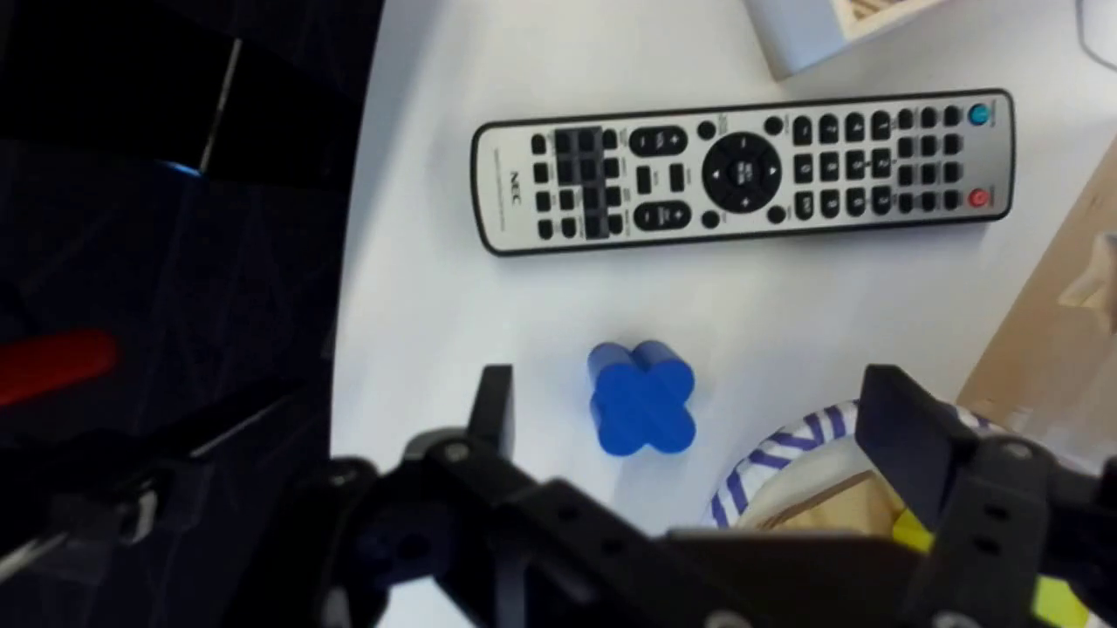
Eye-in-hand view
[INFO] the remote at <700, 175> measured length: 20.5 cm
[INFO] camera-to-remote at <700, 175> distance: 23.9 cm
[INFO] estimated width of the remote at <700, 175>: 4.9 cm
[INFO] the blue block at <641, 378> depth estimate: 23.0 cm
